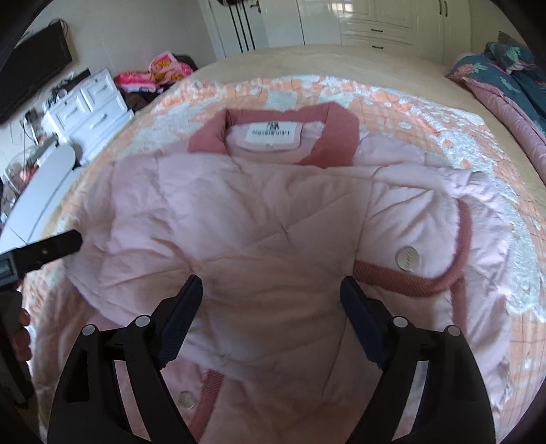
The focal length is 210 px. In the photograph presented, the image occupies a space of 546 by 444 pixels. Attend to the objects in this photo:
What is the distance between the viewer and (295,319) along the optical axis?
0.10 m

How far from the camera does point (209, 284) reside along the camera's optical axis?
112 millimetres

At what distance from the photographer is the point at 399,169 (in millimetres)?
149

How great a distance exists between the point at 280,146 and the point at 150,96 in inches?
59.89

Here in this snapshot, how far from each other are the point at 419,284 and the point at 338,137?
182 mm

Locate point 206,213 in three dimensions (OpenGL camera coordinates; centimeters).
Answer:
(-4.3, 0.7, -13.4)

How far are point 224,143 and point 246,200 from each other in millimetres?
171

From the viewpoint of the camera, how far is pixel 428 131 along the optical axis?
264 millimetres

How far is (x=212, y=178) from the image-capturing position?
15.1 cm

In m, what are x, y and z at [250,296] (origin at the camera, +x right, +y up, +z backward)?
(-0.011, -0.038, -0.106)

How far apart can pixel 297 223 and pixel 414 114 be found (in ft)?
1.20

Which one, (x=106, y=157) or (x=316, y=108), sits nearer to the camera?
(x=316, y=108)

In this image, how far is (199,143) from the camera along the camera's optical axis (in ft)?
0.84

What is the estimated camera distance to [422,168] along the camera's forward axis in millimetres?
147

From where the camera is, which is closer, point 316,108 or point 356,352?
point 356,352

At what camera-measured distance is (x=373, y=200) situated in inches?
4.83

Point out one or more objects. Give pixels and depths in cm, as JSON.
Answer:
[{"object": "round silver snap button", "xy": [407, 259], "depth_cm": 9.9}, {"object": "tan bed", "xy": [341, 65], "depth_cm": 57.0}, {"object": "white rectangular label", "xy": [271, 133], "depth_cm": 26.7}]

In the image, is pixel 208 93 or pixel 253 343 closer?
pixel 253 343
